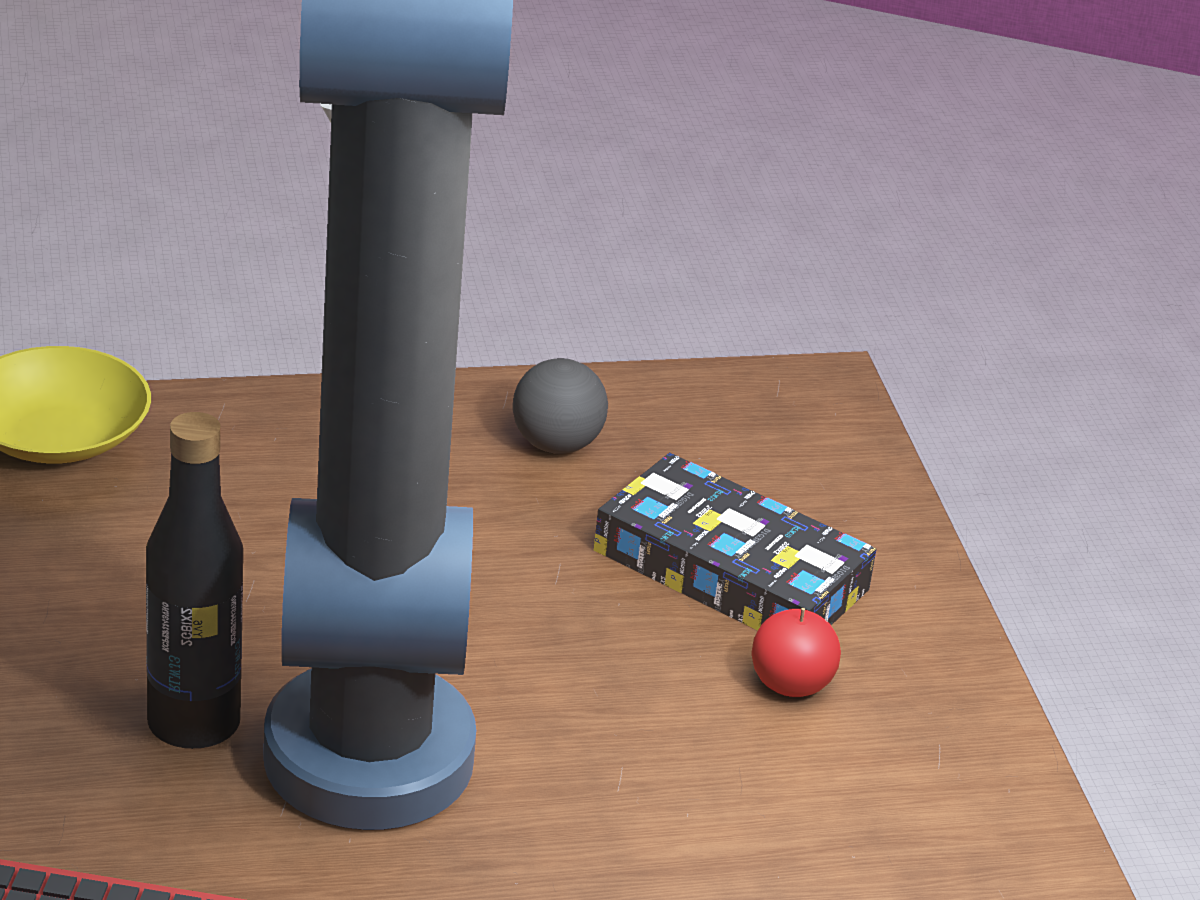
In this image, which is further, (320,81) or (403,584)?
(403,584)

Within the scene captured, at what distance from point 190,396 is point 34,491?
0.163m

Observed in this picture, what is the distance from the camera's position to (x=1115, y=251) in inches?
152.13

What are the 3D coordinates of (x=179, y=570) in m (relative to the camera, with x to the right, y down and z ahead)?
(-0.257, 0.074, 1.759)

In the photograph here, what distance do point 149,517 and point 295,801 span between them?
322mm

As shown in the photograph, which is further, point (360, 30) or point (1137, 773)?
point (1137, 773)

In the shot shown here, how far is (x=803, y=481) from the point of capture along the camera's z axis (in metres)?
2.138

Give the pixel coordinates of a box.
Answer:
(731,546)

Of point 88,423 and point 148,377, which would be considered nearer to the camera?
point 88,423

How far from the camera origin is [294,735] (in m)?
1.805

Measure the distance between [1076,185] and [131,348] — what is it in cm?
136.1

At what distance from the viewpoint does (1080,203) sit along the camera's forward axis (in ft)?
13.002

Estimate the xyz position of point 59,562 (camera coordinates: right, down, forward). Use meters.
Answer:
(-0.373, 0.078, 1.983)

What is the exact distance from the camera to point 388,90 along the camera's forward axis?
1.537 metres

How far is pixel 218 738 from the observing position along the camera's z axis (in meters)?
1.842

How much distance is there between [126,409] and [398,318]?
551mm

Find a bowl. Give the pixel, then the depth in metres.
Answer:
[67,403], 2.132 metres

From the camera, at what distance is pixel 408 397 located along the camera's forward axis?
5.405 ft

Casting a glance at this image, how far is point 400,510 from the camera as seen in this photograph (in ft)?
5.537
